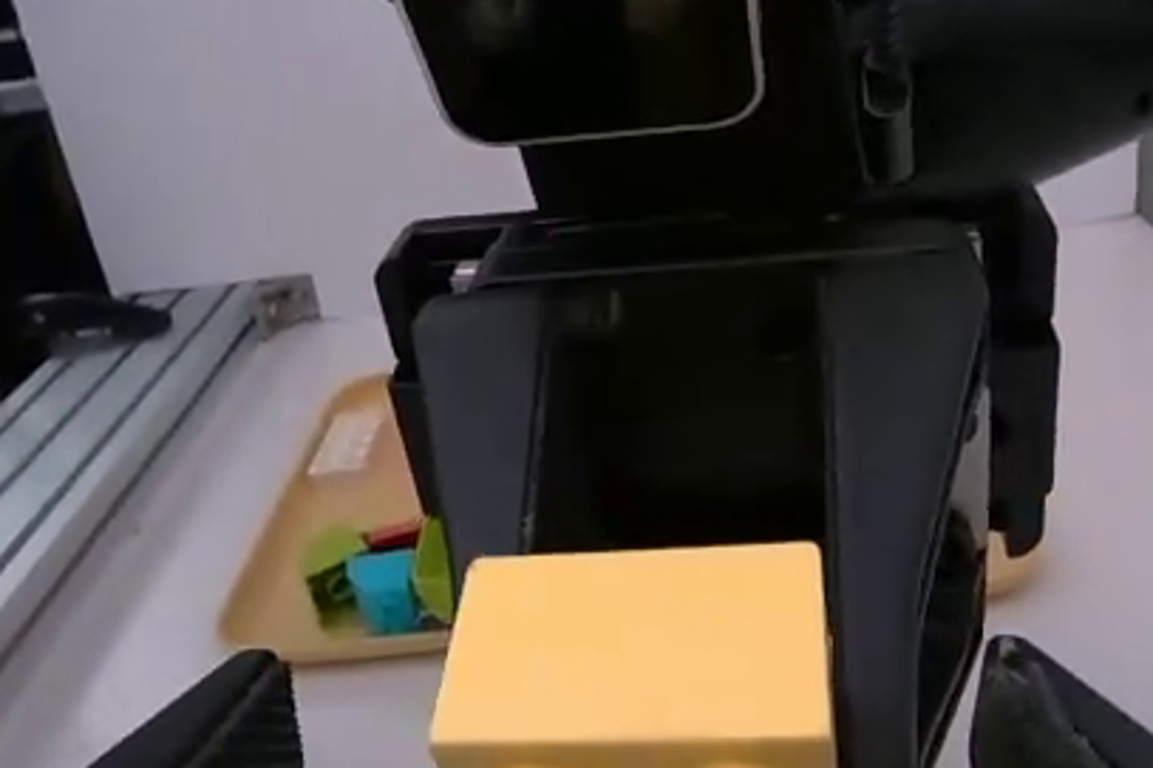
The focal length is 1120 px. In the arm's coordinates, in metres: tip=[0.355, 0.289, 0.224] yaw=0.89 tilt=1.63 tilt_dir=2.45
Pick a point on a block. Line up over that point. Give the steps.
Block: pixel (635, 653)
Going straight down, the gripper lands at: (632, 703)
Error right in the image ≈ 0.001 m
Error up in the image ≈ -0.002 m
Image right, in the arm's axes = (cos(yaw), sin(yaw)) = (cos(0.89), sin(0.89)) = (0.629, 0.777)
Image up, in the arm's axes = (-sin(yaw), cos(yaw)) = (-0.777, 0.629)
Move = error right * image right + error up * image up = 0.001 * (0.629, 0.777) + (-0.002) * (-0.777, 0.629) = (0.002, 0.000) m
New position = tip + move = (0.355, 0.289) + (0.002, 0.000) = (0.357, 0.289) m
Length of the move = sqrt(0.002^2 + 0.000^2) = 0.002 m
Lined up to begin with (within 0.02 m)? 0.002 < 0.02, so yes
